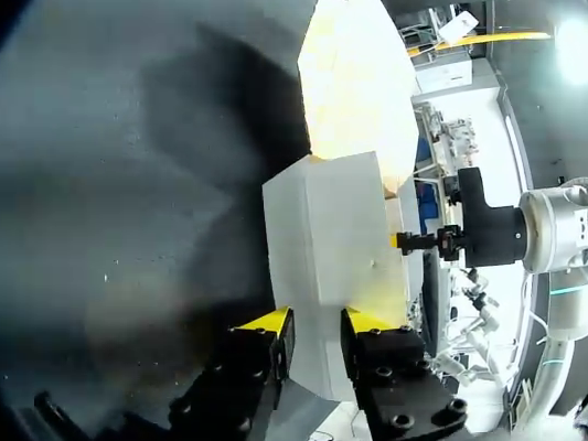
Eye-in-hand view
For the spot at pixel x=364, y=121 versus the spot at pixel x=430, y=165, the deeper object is the spot at pixel x=430, y=165.
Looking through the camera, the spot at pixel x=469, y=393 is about 3.00 metres away.
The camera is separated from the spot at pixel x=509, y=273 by 2.77 metres.
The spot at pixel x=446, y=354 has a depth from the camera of 1.32 metres.
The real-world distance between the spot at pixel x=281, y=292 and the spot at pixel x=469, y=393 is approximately 6.20 metres.
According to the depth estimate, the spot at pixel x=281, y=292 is 0.14 metres from the camera.
